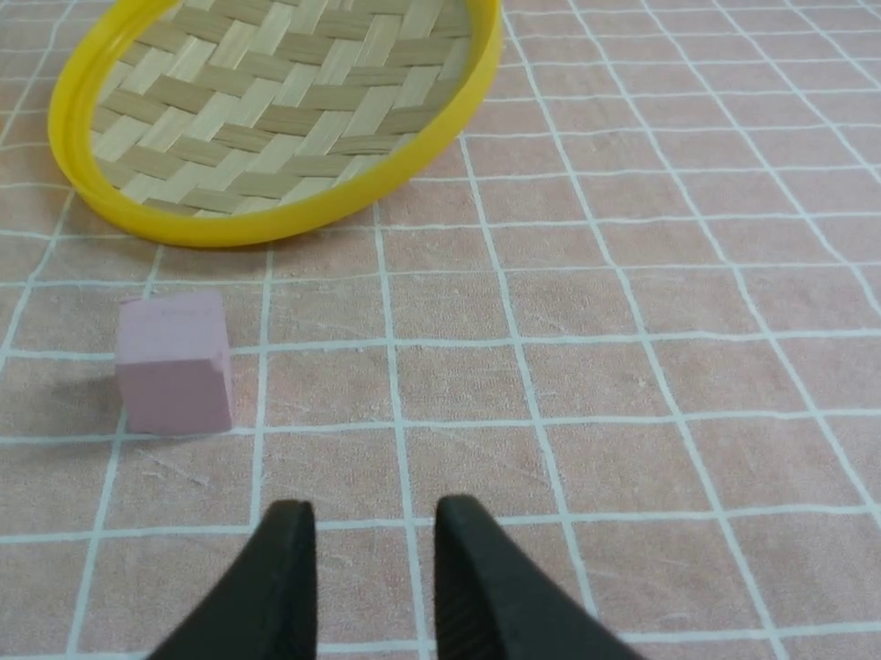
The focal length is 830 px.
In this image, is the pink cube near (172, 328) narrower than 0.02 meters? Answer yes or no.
No
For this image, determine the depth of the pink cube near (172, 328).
Measured from the camera, the pink cube near (172, 328) is 27.4 centimeters away.
